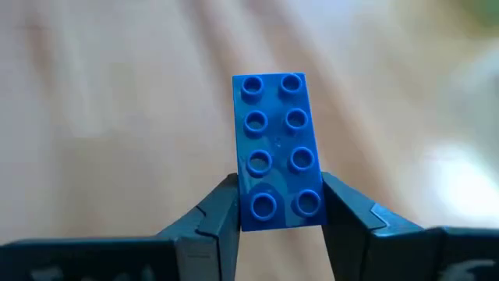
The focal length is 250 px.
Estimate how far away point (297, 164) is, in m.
0.09
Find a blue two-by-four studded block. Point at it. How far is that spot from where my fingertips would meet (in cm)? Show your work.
Where the fingertips would meet: at (279, 184), depth ≈ 10.9 cm
Blue two-by-four studded block: at (281, 195), depth ≈ 8.6 cm
Ahead = object depth - fingertip depth = 8.6 - 10.9 = -2.3 cm
Right of the fingertips ≈ -0.1 cm
Down from the fingertips ≈ 0.0 cm
Total distance = √(ahead² + right² + down²) = √((-2.3)² + (-0.1)² + 0.0²) = 2.3 cm
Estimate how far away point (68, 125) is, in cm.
14.7
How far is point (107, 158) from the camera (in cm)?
14.5
